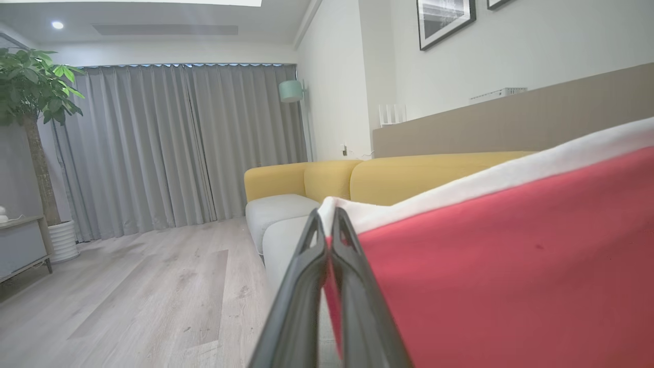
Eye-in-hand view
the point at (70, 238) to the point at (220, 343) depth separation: 4.2 ft
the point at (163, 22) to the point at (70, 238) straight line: 8.0 ft
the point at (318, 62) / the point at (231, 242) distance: 7.0 ft
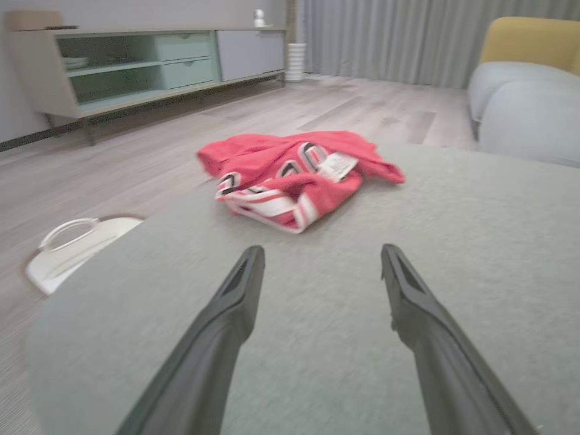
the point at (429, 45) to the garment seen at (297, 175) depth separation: 9.2 ft
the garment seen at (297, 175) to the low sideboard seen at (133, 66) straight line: 5.9 ft
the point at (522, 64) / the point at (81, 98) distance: 8.6 ft
